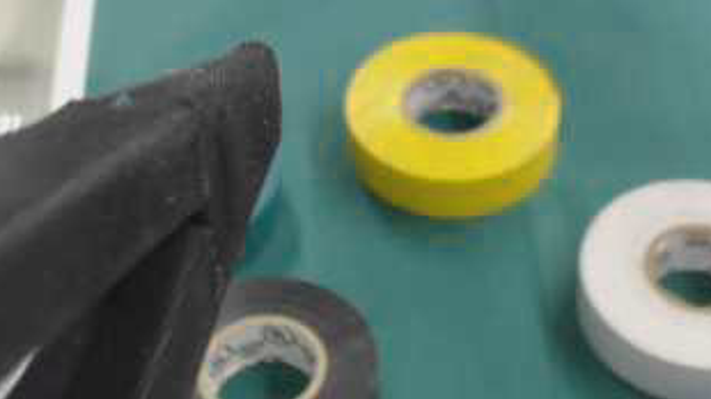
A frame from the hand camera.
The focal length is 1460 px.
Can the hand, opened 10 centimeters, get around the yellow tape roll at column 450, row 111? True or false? True
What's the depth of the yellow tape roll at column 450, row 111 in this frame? 52.8 centimeters
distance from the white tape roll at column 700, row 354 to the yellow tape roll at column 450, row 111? 14.1 centimeters
